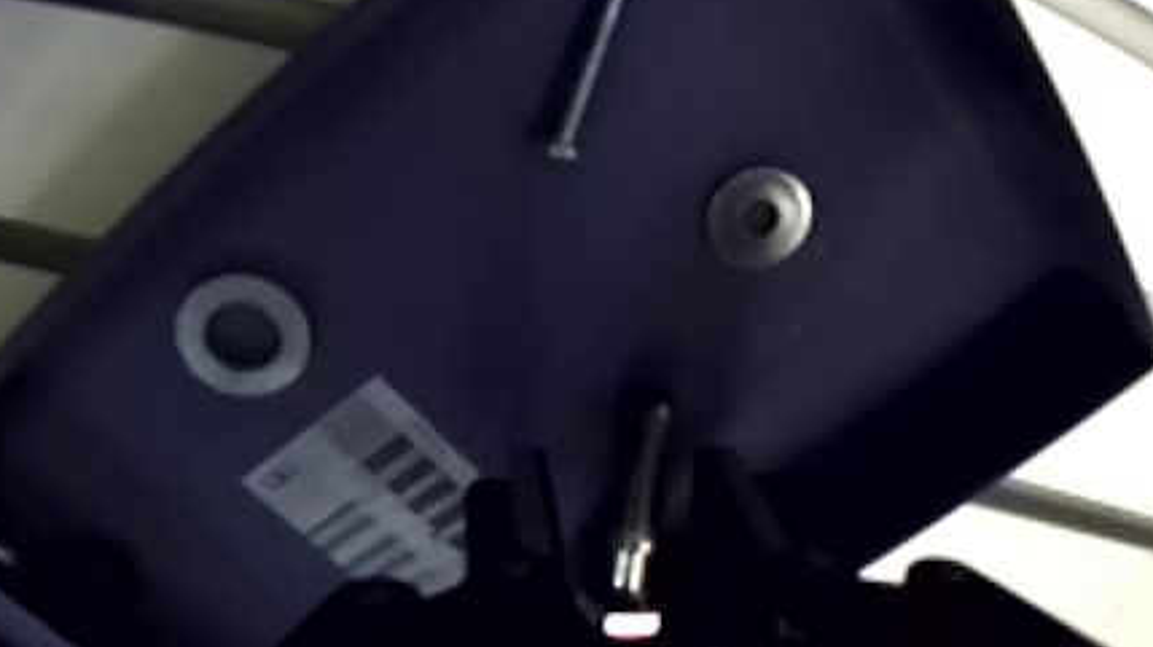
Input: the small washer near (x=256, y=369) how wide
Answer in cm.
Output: about 2.3 cm
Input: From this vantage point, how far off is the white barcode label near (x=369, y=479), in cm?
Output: about 19.1 cm
